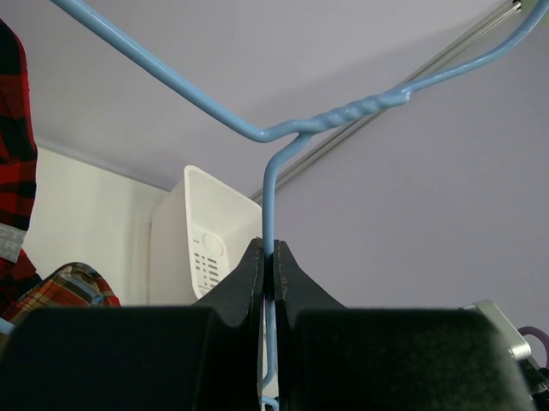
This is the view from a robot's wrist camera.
Q: Let me know the depth of the spot at pixel x=502, y=130.
1: 247.6 cm 2: 135.6 cm 3: 451.9 cm 4: 74.3 cm
A: 4
Q: Estimate how far from the lens the spot at pixel x=250, y=212 is.
1: 47.0 cm 2: 24.8 cm 3: 89.0 cm
A: 3
Q: Tell me if the spot at pixel x=459, y=277 is nearer to the camera than 40 cm.
1: No 2: Yes
A: 1
Q: Compare the depth of the spot at pixel x=489, y=95 and the spot at pixel x=238, y=166; which is closer to the camera?
1: the spot at pixel x=238, y=166 2: the spot at pixel x=489, y=95
A: 2
Q: Which is at less depth: the spot at pixel x=298, y=100 or the spot at pixel x=232, y=300?
1: the spot at pixel x=232, y=300 2: the spot at pixel x=298, y=100
A: 1
